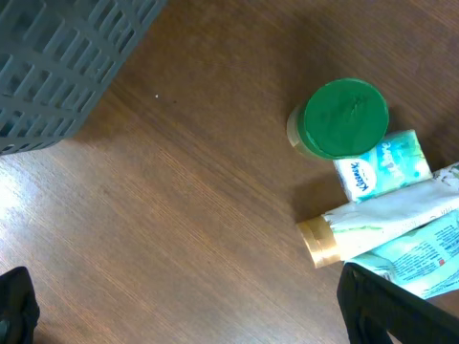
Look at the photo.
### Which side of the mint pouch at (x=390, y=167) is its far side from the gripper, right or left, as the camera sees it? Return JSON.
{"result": "right"}

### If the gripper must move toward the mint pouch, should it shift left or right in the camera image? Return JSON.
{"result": "right"}

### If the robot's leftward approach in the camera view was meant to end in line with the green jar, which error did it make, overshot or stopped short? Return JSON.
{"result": "overshot"}

